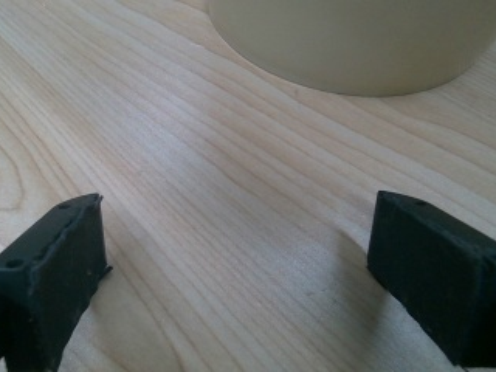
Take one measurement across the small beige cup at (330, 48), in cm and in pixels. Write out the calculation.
Real span ~ 9.5 cm
Edges: (233, 48), (487, 48)
Span in pixels = 487 - 233 = 254 px
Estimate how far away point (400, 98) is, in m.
0.13
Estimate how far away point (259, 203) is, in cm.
10.9
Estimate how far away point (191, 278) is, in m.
0.10
